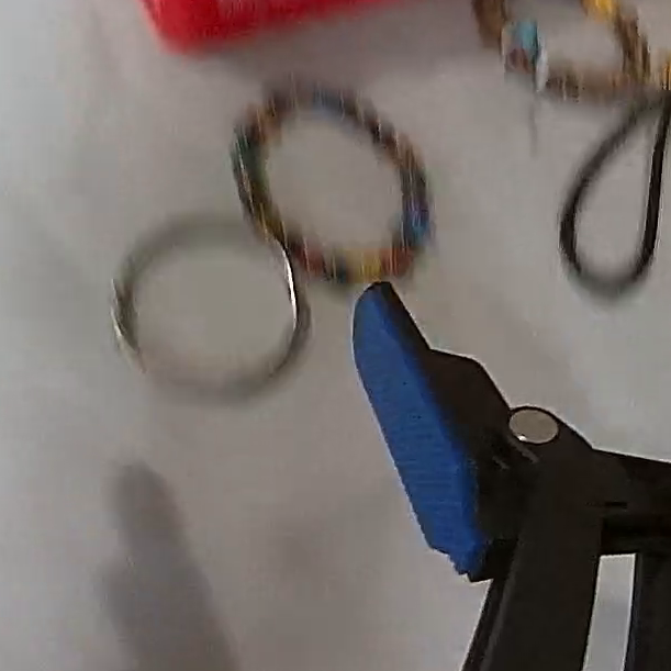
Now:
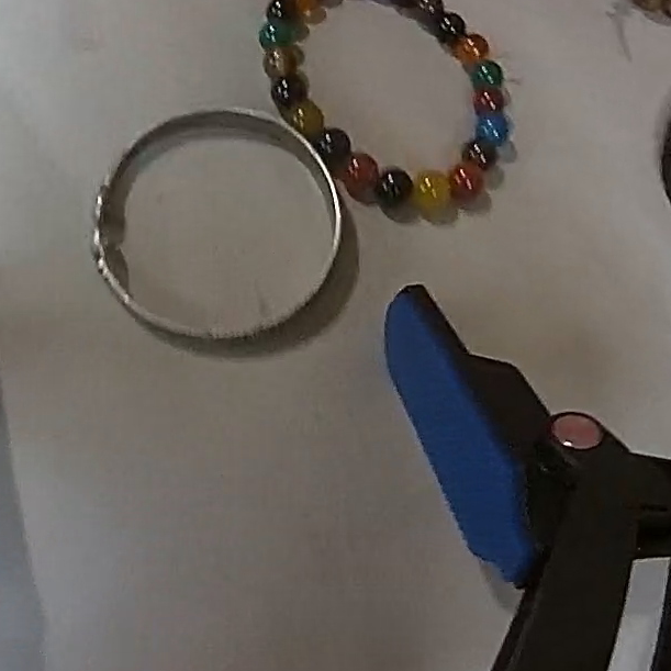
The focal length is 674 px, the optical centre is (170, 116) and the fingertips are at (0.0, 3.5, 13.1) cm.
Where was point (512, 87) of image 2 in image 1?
[434, 185]
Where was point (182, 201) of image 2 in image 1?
[174, 298]
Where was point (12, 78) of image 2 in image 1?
[29, 201]
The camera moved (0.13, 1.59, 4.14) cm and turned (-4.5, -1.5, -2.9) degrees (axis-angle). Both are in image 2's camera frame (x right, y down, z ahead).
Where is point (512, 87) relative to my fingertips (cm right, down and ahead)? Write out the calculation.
In image 1: (434, 185)
Lens distortion: too large to triangulate
Depth by eye ≈ 14.6 cm
Right of the camera ≈ 8.2 cm
Down from the camera ≈ -0.7 cm
Offset = (right, down, depth) - fingertips = (8.2, -0.7, 14.6) - (0.0, 3.5, 13.1) = (8.2, -4.2, 1.5) cm
Between the fingers? no
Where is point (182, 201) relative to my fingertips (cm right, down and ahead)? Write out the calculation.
In image 1: (174, 298)
Lens distortion: too large to triangulate
Depth by eye ≈ 13.3 cm
Right of the camera = (x - centre x) * depth / focal length = (182 - 170) * 13.3 / 674 = 0.2 cm
Down from the camera = (y - centre y) * depth / focal length = (201 - 116) * 13.3 / 674 = 1.7 cm
Offset = (right, down, depth) - fingertips = (0.2, 1.7, 13.3) - (0.0, 3.5, 13.1) = (0.2, -1.8, 0.2) cm
Between the fingers? maybe
